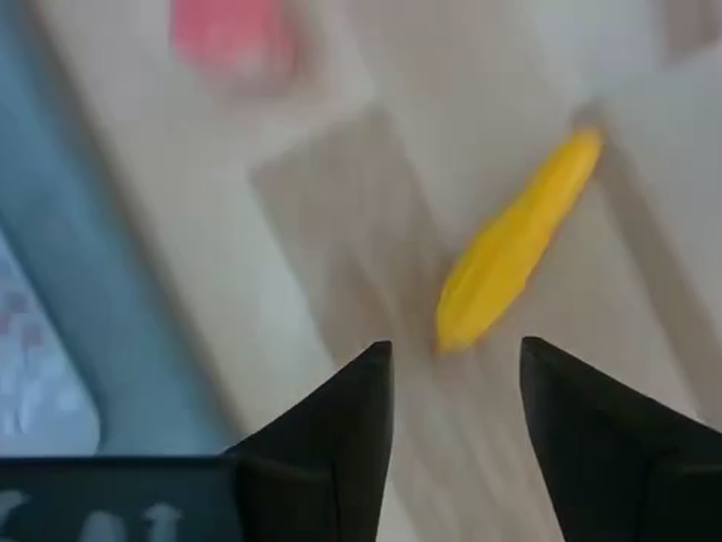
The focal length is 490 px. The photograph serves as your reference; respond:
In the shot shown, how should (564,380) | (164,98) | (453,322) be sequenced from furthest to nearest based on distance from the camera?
(164,98) > (453,322) > (564,380)

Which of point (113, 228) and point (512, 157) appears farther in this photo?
point (113, 228)

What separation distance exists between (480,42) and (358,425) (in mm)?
107

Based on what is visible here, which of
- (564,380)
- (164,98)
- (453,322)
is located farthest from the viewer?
(164,98)

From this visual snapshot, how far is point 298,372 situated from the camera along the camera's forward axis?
0.500ft

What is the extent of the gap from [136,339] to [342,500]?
0.390 feet

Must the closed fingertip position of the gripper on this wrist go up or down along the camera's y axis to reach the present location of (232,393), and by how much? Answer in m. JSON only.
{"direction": "down", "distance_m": 0.019}

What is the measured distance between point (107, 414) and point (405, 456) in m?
0.098

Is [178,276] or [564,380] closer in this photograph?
[564,380]

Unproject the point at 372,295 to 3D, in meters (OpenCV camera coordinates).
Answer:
(0.004, 0.007, 0.143)

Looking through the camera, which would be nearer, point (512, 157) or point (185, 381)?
point (512, 157)

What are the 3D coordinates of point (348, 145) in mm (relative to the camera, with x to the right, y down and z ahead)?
(-3, -36, 140)

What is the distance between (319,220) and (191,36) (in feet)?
0.184

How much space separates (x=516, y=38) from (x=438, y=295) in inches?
2.85

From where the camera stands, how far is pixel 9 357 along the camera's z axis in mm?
171

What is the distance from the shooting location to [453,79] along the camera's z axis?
131 mm

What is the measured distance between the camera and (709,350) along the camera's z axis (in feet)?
0.398

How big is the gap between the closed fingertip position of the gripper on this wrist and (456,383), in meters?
0.035

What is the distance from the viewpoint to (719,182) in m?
0.116

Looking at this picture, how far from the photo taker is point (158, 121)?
15.4 cm

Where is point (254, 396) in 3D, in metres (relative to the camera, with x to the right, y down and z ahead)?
(-0.033, 0.040, 0.157)

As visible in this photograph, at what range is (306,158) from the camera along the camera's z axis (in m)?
0.144

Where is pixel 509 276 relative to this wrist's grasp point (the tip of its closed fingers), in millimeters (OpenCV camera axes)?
(17, -19, 15)

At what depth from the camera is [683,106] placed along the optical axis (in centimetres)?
11.7

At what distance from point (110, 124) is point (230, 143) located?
0.134 ft

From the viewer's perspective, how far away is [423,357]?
142 mm

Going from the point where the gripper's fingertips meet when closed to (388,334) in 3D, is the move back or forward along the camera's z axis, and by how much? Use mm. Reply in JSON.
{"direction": "forward", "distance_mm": 36}
